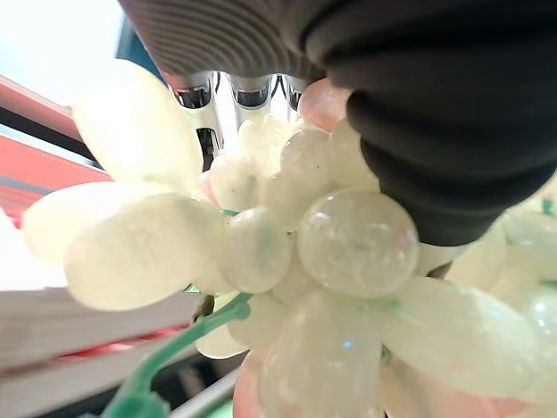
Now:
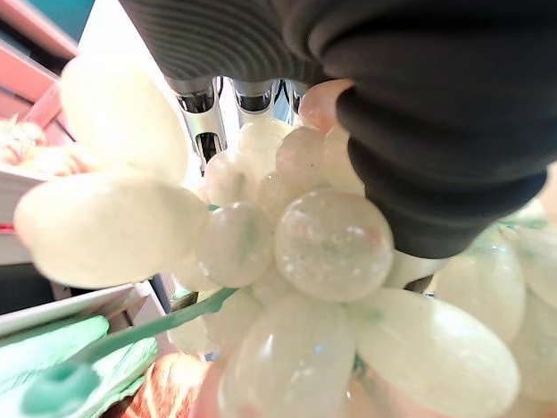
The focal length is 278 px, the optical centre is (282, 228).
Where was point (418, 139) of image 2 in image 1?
on the gripper
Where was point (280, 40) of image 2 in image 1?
on the gripper
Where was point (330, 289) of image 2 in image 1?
moved
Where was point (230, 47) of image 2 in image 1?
on the gripper
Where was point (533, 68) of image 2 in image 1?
on the gripper
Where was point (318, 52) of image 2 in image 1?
on the gripper
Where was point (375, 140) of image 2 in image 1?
on the gripper
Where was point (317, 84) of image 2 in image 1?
on the gripper
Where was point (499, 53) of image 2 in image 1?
on the gripper
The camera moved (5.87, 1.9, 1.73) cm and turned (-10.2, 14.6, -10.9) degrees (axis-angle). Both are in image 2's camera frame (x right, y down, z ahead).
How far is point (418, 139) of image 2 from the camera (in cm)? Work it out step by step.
Match in image 1: it moves with the camera, so can't triangulate
Estimated depth ≈ 5.4 cm
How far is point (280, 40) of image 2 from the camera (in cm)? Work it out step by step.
Match in image 1: it moves with the camera, so can't triangulate
Estimated depth ≈ 6.4 cm
